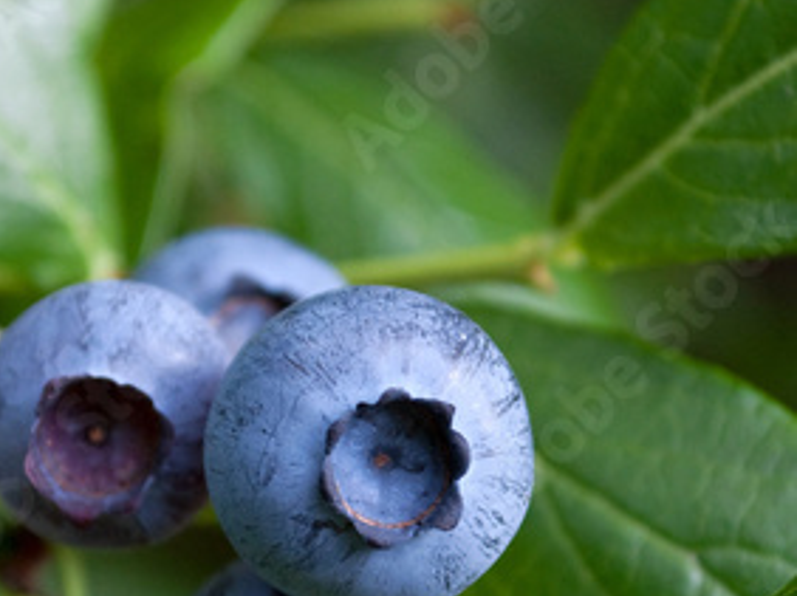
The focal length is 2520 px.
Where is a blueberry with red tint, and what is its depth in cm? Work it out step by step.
Position in the image: (100, 413)
Endpoints: (69, 543), (134, 283)
Size in the image = sqrt((134 - 69)^2 + (543 - 283)^2) = 268 px
Physical size ≈ 1.2 cm
Depth = focal length * physical size / size in the image = 2520 * 1.2 / 268 = 11.3 cm
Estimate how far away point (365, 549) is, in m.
0.106
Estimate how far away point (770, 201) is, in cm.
12.8
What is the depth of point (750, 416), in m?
0.127
